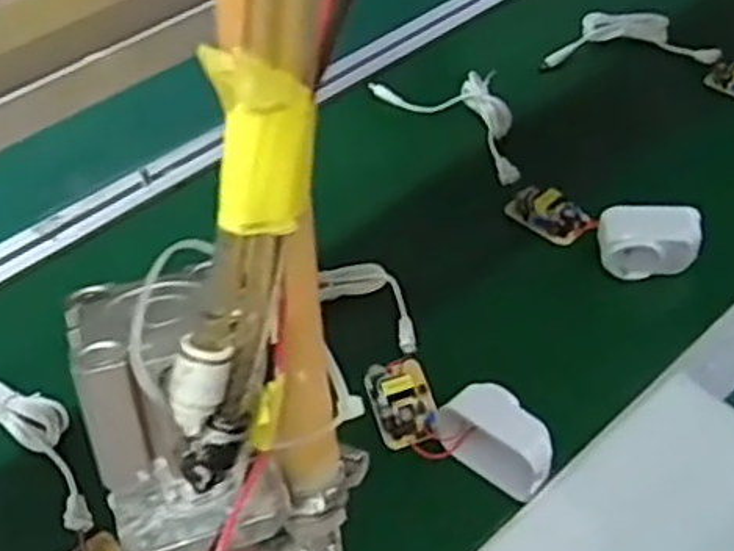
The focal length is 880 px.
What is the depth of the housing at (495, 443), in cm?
52.0
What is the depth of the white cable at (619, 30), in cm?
84.3
